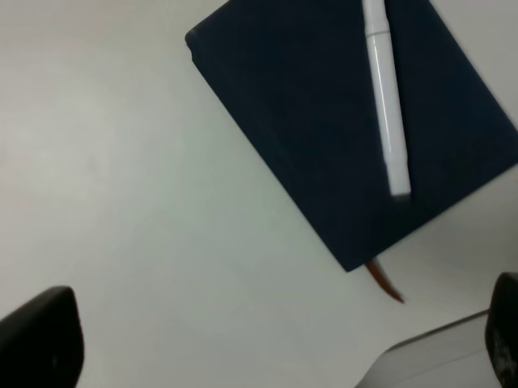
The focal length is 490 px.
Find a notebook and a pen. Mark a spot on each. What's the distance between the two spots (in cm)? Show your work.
Notebook: pixel (285, 62), depth ≈ 35.9 cm
Pen: pixel (376, 23), depth ≈ 34.9 cm
Difference across the image ≈ 6.8 cm
Depth difference = 35.9 − 34.9 = 1.0 cm
Straight-line distance = √(difference across the image² + depth difference²) = √(6.8² + 1.0²) = 6.9 cm
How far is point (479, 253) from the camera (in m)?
0.38
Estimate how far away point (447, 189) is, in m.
0.36
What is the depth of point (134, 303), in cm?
39.3
